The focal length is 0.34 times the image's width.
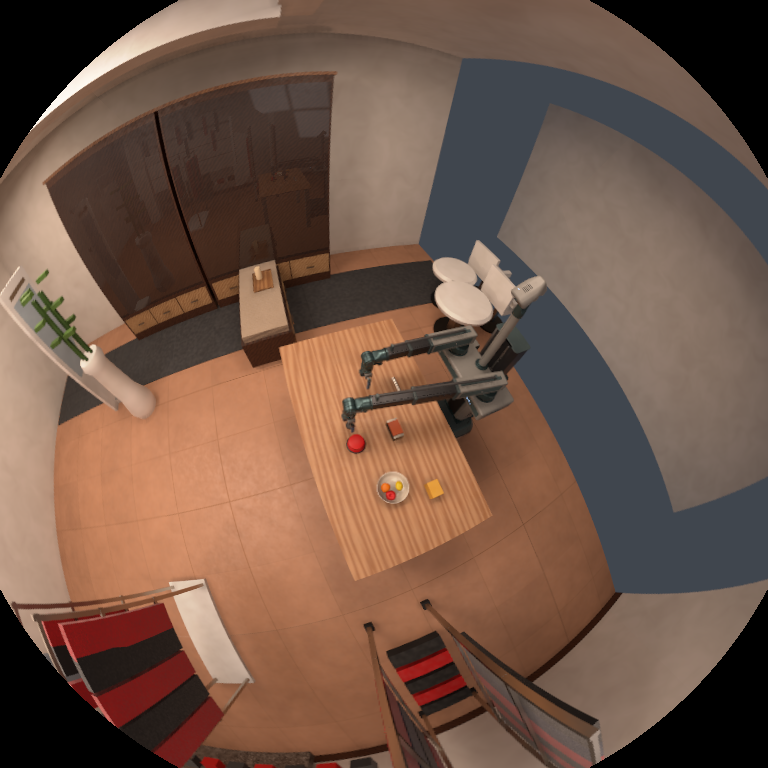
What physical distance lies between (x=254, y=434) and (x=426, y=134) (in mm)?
4054

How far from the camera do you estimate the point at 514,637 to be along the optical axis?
1.41 metres

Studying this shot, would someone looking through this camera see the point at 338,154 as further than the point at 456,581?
Yes

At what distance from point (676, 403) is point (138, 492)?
678.1 cm

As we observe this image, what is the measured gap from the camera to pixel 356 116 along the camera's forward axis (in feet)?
6.05

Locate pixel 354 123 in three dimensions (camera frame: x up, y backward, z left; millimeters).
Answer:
(2968, -1922, 336)

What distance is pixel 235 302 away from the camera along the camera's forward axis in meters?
2.90

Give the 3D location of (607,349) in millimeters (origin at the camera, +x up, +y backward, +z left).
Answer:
(565, -3175, -3658)

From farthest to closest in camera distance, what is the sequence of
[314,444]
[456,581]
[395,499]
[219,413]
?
[219,413]
[456,581]
[314,444]
[395,499]

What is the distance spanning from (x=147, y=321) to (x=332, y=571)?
11.637ft

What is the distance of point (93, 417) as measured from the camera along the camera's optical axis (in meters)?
1.85

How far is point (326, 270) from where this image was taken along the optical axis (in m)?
3.11

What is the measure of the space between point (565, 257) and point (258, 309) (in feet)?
15.37

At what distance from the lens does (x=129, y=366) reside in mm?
2263

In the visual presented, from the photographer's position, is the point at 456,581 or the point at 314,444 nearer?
the point at 314,444

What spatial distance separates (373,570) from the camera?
3.605ft

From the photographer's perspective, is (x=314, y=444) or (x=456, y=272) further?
(x=456, y=272)

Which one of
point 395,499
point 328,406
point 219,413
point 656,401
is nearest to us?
point 395,499

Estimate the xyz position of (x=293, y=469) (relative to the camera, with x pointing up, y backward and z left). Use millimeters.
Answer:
(-730, -2071, 773)

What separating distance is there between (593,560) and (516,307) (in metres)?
2.97

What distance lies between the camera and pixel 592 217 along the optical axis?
2555 mm

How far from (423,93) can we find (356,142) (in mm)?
1094

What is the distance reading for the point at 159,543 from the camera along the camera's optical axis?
1.48 m
